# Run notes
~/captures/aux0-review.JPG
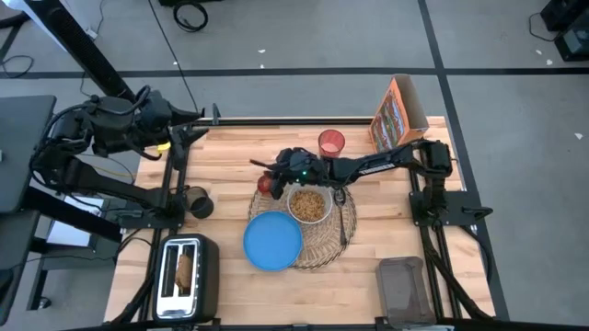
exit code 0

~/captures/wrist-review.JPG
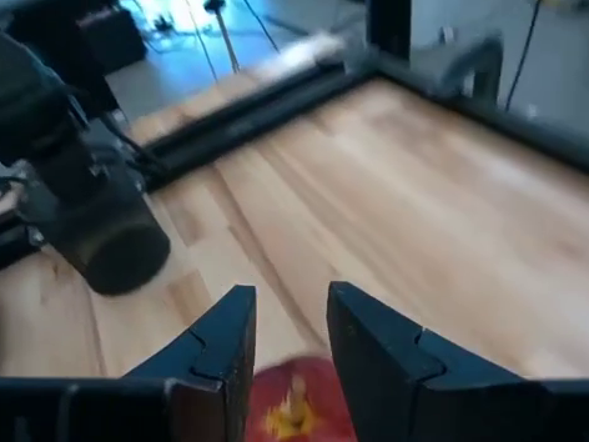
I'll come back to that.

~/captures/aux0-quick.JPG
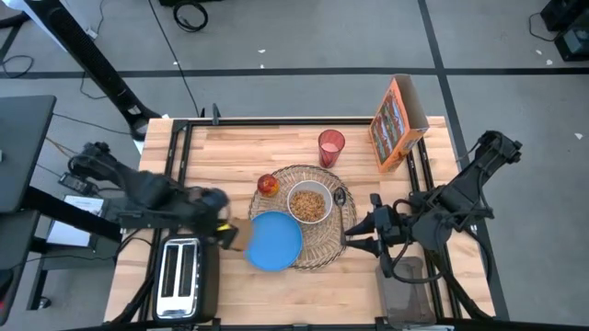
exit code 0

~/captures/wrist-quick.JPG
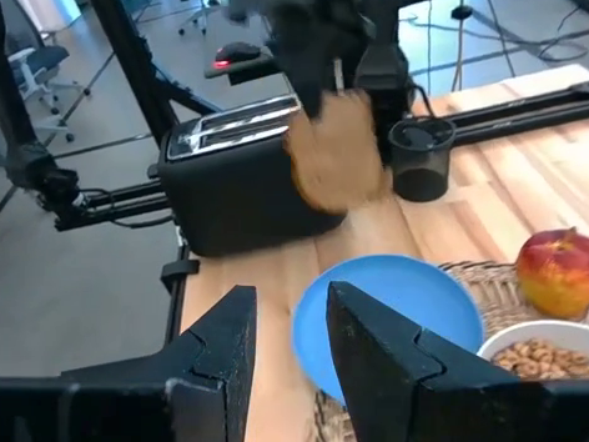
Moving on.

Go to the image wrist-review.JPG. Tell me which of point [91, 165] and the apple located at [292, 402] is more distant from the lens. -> point [91, 165]
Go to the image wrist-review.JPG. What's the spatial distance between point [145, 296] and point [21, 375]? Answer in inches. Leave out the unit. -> 4
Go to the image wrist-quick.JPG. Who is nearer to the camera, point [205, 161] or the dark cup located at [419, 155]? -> point [205, 161]
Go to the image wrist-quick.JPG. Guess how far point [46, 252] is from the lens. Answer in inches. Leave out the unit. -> 79
